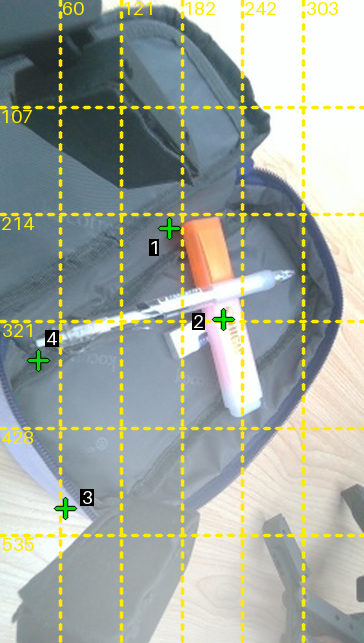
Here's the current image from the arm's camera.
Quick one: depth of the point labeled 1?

Estimated at 190 mm.

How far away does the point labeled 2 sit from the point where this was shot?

That's 195 mm.

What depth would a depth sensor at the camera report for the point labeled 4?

Roughly 166 mm from the viewpoint.

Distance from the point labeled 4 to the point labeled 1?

The distance is about 101 mm.

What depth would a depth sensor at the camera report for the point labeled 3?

184 mm or so.

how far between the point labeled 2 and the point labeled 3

It comes to 140 mm.

